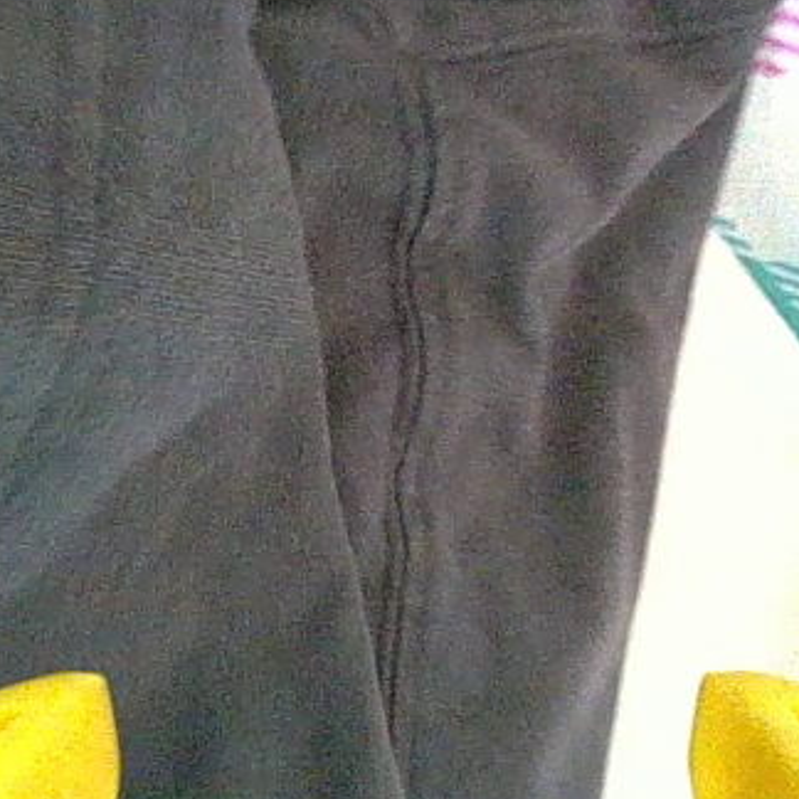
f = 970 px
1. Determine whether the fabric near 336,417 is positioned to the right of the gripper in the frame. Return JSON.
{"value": false}
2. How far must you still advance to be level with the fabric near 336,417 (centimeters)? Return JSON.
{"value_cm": 7.6}
